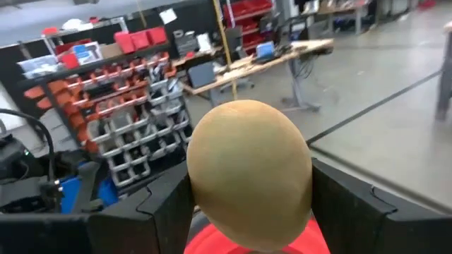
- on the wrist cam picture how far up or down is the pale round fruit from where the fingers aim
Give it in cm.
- Up: 1.7 centimetres.
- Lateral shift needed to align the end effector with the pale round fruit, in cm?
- Left: 0.3 centimetres.
